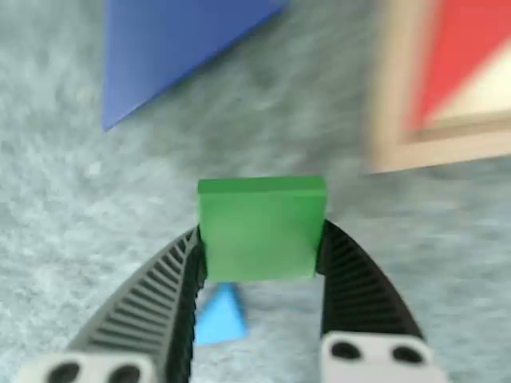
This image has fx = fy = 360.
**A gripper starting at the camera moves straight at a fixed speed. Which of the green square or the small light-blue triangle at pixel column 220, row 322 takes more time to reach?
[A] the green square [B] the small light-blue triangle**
B

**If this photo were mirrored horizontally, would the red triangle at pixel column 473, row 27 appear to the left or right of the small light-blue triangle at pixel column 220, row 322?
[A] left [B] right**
A

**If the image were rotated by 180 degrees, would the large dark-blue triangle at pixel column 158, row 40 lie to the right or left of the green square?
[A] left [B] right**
B

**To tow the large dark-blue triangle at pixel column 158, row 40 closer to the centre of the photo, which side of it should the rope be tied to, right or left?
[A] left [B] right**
B

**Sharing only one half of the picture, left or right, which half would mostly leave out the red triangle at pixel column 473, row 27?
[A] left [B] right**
A

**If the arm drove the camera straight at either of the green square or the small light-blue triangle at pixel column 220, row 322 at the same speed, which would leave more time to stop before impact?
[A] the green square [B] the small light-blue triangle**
B

